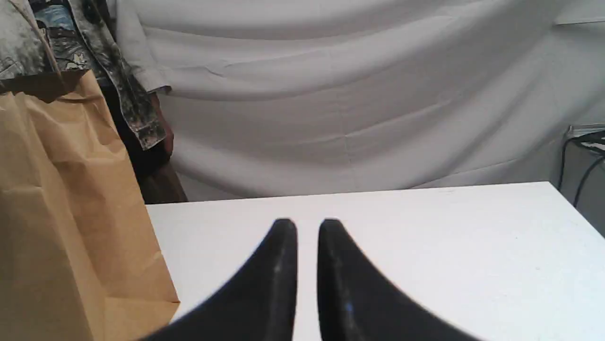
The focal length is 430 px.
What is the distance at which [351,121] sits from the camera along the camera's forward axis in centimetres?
108.1

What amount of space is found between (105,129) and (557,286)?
448 mm

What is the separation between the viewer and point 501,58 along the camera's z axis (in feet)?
3.460

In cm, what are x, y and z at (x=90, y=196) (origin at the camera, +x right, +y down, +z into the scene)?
(-18.5, 4.2, 37.5)

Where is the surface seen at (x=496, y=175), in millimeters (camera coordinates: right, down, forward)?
(523, 78, 1190)

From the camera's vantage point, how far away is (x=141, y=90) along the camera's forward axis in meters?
1.006

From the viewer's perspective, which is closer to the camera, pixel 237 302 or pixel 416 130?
pixel 237 302

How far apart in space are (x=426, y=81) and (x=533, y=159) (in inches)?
16.06

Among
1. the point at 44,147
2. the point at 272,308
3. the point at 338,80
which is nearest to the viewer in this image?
the point at 272,308

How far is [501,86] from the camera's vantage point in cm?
109.0

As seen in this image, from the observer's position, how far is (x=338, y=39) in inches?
39.71

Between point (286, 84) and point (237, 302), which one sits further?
point (286, 84)

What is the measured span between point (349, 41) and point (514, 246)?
2.117ft

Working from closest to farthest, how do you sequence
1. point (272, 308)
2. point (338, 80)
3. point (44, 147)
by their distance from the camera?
1. point (272, 308)
2. point (44, 147)
3. point (338, 80)

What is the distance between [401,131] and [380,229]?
0.591 meters

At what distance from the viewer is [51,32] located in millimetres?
841

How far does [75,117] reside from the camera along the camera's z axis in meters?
0.377

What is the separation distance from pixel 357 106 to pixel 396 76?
0.118 metres

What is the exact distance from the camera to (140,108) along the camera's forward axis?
3.250ft

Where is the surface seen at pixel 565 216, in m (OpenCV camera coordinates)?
(0.321, 0.085, 0.538)

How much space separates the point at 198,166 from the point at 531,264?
83.3cm

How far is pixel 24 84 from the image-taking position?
40.2 cm

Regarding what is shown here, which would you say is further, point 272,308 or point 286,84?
point 286,84
